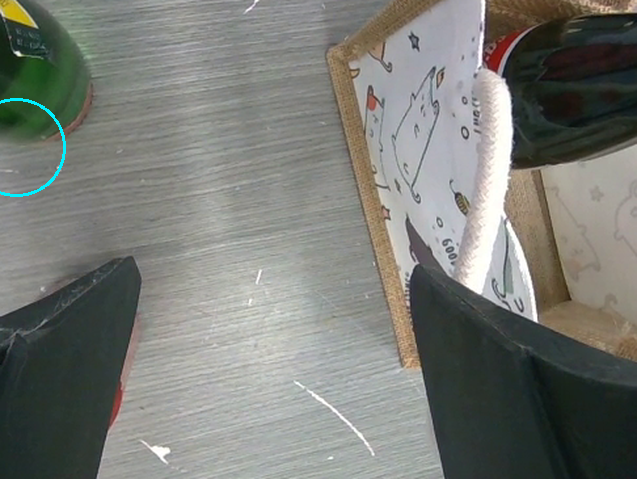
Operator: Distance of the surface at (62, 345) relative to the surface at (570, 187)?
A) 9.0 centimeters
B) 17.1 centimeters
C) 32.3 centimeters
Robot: C)
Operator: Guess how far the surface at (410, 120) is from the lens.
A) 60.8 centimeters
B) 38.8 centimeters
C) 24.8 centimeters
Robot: C)
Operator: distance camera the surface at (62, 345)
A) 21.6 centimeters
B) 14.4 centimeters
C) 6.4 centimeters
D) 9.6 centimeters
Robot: D)
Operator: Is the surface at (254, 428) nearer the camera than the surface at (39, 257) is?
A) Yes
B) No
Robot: B)
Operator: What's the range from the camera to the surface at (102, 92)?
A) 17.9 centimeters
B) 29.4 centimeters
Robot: B)
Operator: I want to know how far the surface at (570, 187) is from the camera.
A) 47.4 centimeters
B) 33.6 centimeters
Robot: B)
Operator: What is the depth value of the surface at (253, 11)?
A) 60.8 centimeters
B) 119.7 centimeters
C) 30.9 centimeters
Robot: C)
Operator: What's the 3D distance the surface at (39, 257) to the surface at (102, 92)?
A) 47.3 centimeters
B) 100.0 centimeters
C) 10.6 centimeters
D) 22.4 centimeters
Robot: C)
